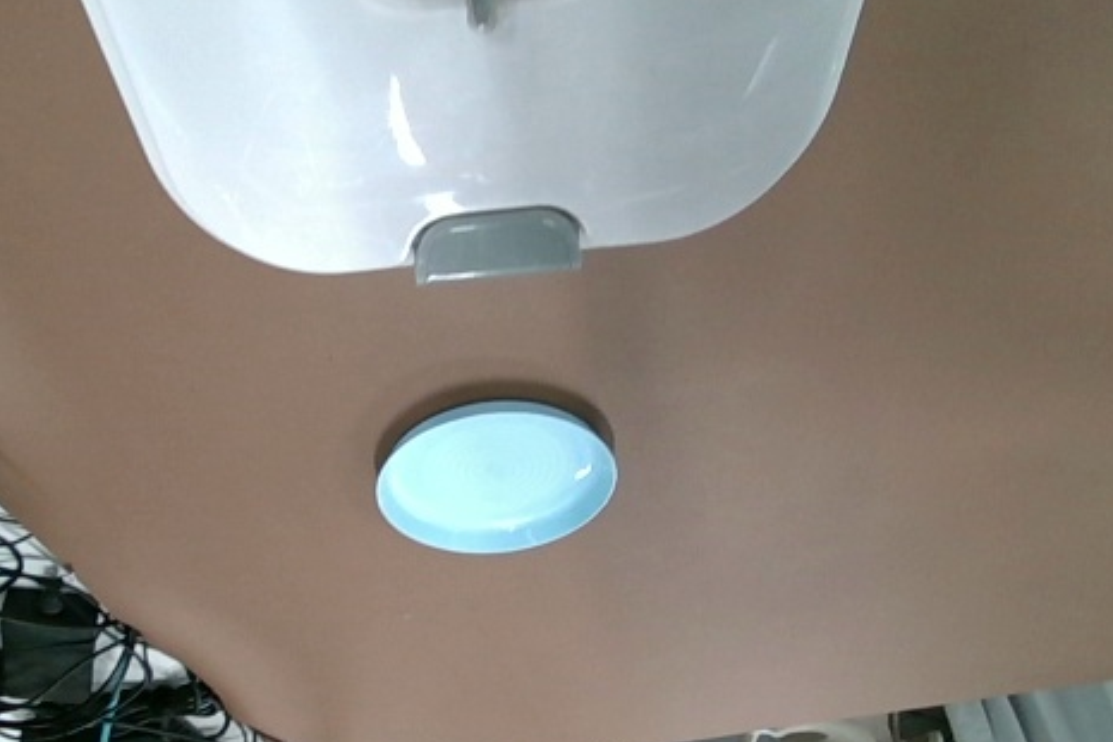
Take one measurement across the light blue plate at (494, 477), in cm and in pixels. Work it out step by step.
Actual size ≈ 18.4 cm
Edges: (379, 476), (616, 476)
Apparent size = 616 - 379 = 237 px
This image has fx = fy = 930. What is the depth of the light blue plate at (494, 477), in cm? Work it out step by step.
Distance from the camera = focal length · actual size / apparent size = 930 · 18.4 / 237 = 72.2 cm
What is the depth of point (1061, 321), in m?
0.633
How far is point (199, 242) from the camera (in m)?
0.532
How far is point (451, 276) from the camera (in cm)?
35.5
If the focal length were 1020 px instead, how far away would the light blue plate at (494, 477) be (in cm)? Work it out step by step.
Distance from the camera = focal length · actual size / apparent size = 1020 · 18.4 / 237 = 79.2 cm
